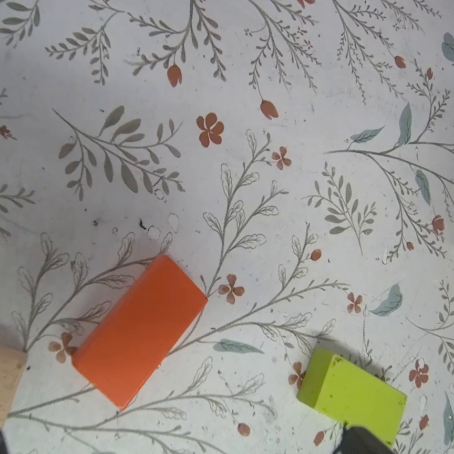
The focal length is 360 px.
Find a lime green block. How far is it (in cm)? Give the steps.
Position in the image: (339, 391)
Edge pixels: (341, 422), (367, 372)
Apparent span = √((367 − 341)² + (422 − 372)²) = 56 px
True span ≈ 2.9 cm
Depth = focal length × true span ÷ apparent span = 360 × 2.9 ÷ 56 = 18.6 cm
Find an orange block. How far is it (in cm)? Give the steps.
Position in the image: (125, 349)
Edge pixels: (113, 307), (168, 353)
Apparent span = √((168 − 113)² + (353 − 307)²) = 72 px
True span ≈ 3.1 cm
Depth = focal length × true span ÷ apparent span = 360 × 3.1 ÷ 72 = 15.5 cm
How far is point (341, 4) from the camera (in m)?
0.222
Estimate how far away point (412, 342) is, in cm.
22.9
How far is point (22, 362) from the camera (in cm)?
14.2
